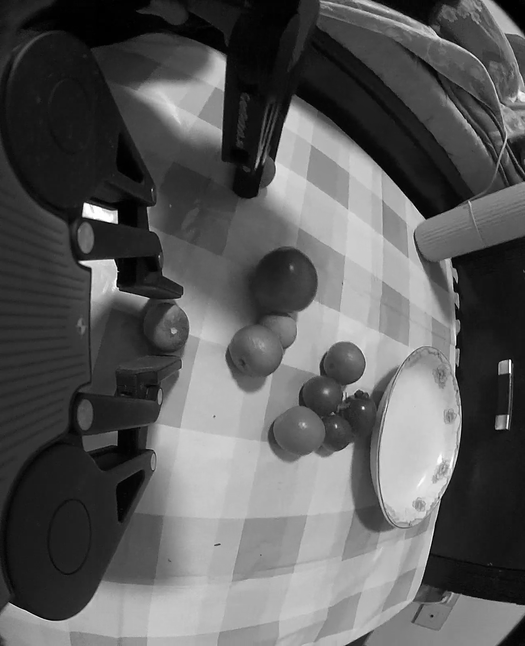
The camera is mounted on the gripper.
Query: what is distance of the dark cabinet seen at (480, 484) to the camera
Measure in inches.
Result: 9.9
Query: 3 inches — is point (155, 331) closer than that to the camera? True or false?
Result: False.
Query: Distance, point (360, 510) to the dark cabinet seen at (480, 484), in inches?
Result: 7.9
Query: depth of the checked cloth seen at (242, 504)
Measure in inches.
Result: 6.8
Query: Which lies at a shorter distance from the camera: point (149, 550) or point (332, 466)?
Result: point (149, 550)
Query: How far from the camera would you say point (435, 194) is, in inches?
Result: 14.0
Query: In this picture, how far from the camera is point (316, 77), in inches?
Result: 9.9
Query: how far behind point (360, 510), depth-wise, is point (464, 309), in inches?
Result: 6.0
